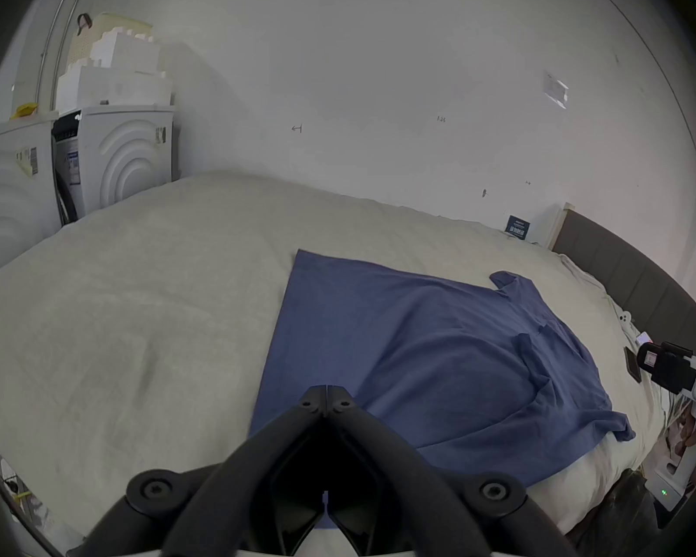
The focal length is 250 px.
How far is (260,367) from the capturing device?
0.232 m

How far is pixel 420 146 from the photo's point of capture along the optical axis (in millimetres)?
1023

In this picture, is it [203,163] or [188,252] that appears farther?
[203,163]

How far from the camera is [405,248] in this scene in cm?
59.8

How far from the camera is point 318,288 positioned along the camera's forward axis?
370 millimetres

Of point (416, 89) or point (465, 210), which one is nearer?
point (416, 89)

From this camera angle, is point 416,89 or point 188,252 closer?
point 188,252

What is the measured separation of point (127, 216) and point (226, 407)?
572 mm

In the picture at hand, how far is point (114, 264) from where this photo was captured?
287 millimetres

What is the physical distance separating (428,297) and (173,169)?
1.352 meters

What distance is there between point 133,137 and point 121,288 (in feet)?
2.580

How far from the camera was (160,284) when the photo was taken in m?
0.287

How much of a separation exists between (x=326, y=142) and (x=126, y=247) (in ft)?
3.049

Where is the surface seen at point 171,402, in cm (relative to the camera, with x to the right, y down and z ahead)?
(-15.7, 11.4, 16.7)

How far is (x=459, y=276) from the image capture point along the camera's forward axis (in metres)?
0.529

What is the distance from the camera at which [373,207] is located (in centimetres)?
91.4

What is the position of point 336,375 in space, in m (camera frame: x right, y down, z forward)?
(-0.011, 0.102, 0.247)

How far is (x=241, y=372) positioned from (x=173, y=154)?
1.316 m

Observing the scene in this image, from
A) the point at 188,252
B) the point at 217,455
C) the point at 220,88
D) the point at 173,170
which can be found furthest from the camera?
the point at 173,170

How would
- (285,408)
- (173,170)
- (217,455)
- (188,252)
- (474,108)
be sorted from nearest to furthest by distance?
(217,455), (285,408), (188,252), (474,108), (173,170)

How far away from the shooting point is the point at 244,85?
2.745ft

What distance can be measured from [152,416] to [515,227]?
1.630 meters

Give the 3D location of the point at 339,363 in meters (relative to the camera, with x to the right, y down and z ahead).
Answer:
(-0.008, 0.094, 0.262)
